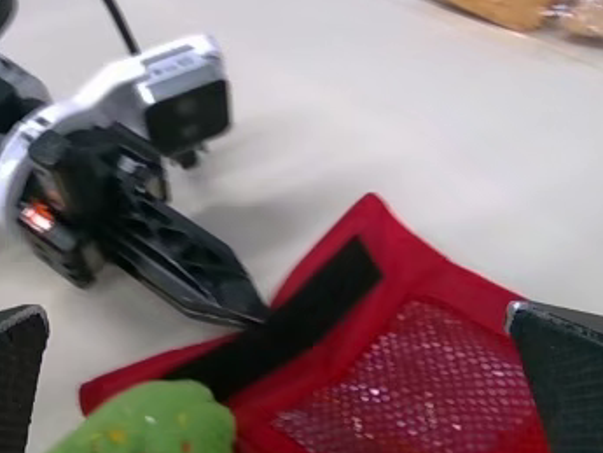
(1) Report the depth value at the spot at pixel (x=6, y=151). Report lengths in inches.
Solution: 10.5
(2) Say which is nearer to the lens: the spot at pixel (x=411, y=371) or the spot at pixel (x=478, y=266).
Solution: spot at pixel (x=411, y=371)
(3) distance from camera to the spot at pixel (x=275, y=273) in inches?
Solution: 12.9
